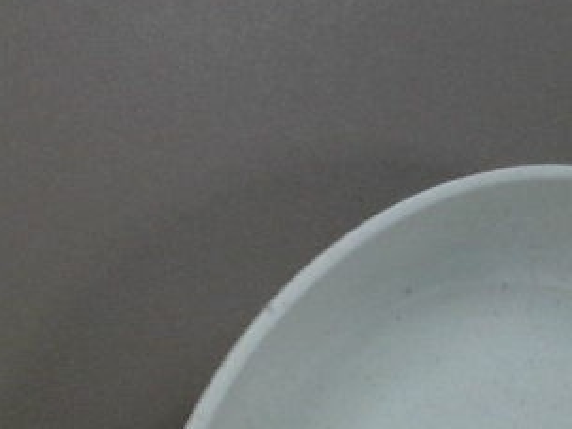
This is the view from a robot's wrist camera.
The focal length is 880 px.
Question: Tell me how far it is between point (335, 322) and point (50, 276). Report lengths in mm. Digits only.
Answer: 55

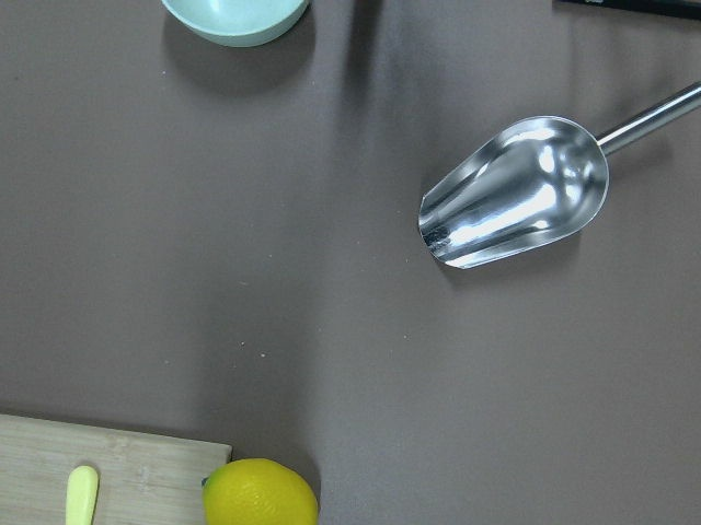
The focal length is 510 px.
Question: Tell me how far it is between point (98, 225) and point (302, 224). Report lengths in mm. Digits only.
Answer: 173

